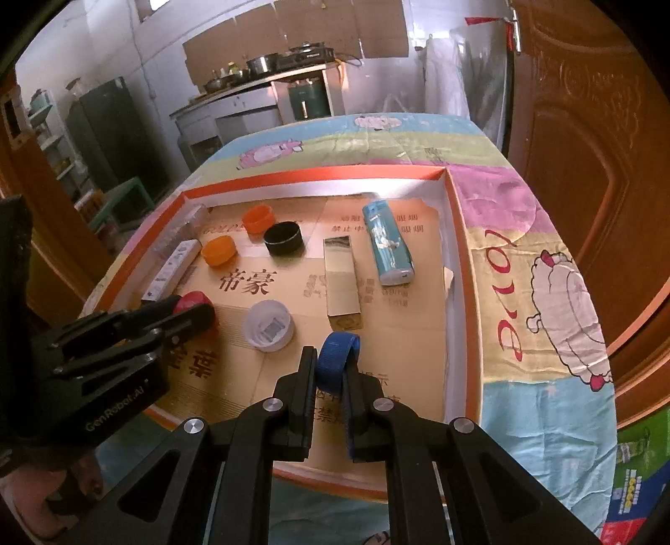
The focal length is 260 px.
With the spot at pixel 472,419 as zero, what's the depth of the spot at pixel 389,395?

4.0 centimetres

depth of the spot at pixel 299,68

107.0 centimetres

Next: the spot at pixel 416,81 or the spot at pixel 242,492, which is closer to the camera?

The spot at pixel 242,492

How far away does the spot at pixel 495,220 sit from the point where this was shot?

18.8 centimetres

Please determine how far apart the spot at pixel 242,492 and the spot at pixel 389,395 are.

9.3 centimetres

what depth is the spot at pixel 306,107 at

136.5 centimetres

